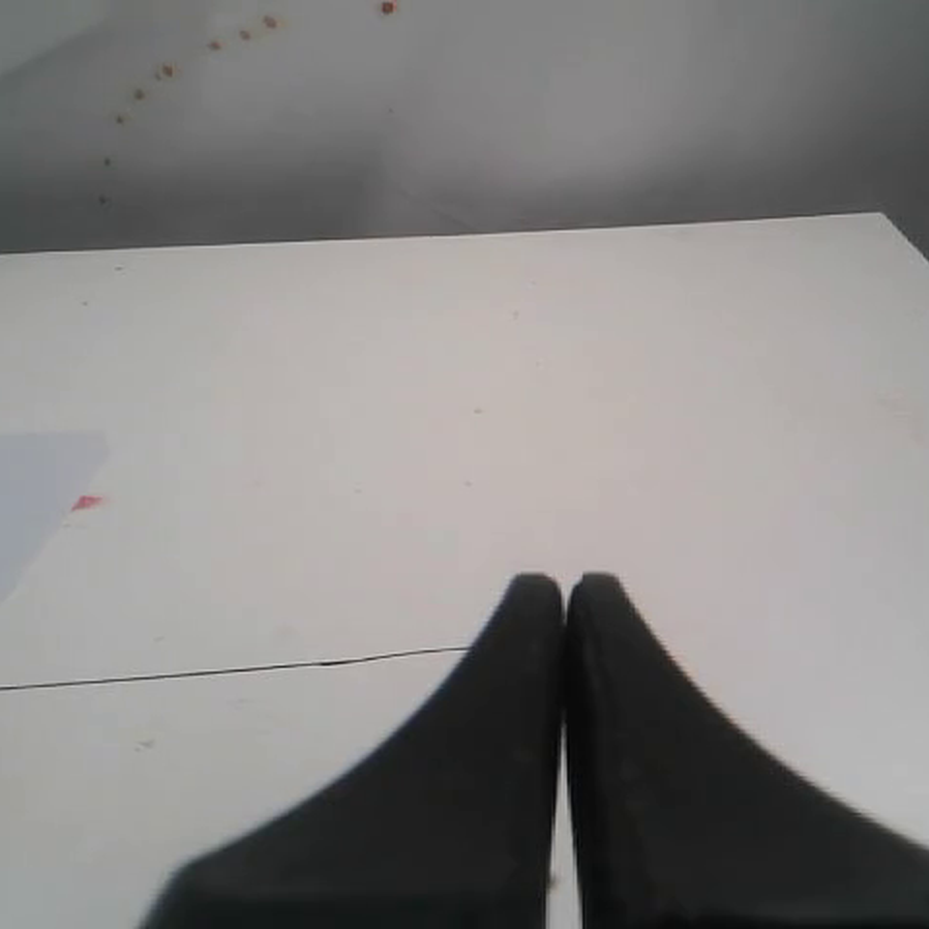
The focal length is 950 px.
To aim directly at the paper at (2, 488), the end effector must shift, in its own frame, down.
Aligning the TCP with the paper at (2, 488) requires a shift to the left.
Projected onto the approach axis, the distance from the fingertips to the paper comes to 30 cm.
